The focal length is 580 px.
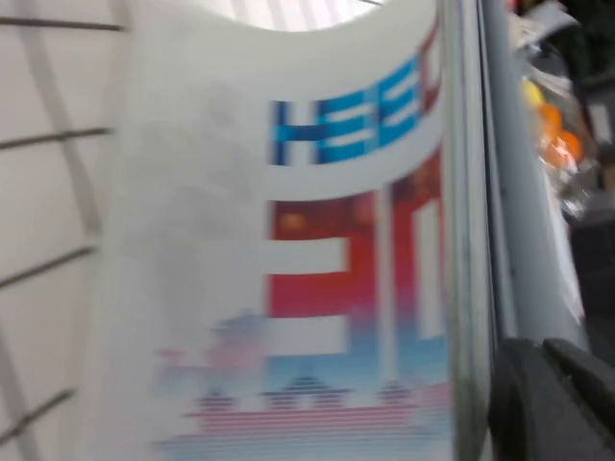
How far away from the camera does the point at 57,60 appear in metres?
0.228

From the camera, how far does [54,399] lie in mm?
192

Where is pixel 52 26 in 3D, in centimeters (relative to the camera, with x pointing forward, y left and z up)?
(23.2, 9.9, 8.4)

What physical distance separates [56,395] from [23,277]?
0.041m

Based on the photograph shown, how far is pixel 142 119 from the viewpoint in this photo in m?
0.267

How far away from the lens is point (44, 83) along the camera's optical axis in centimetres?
22.0

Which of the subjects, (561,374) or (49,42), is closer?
(561,374)

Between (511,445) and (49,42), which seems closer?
(511,445)

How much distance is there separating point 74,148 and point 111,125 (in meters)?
0.027

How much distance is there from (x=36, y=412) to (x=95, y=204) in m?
0.082

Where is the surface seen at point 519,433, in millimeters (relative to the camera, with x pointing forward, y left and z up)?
(94, -35, -32)

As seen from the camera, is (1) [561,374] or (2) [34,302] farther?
(2) [34,302]

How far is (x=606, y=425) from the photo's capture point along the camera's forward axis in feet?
0.266

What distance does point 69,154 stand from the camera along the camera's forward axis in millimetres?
223

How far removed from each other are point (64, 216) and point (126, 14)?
116 mm

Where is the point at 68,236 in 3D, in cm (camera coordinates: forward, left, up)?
(21.4, 8.6, 0.1)

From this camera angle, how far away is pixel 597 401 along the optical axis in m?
0.087

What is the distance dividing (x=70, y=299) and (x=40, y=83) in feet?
0.268

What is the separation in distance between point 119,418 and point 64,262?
6.1cm

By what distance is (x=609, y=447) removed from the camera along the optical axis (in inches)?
2.94

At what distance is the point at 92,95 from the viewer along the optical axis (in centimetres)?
24.1
